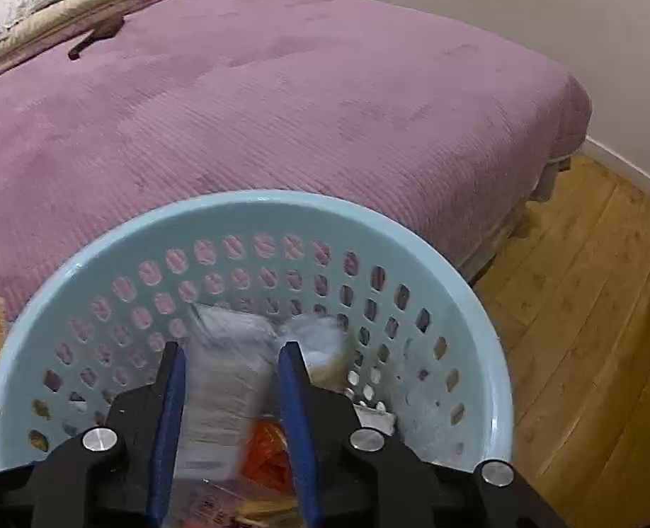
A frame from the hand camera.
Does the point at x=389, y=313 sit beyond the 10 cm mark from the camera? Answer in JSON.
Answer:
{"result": true}
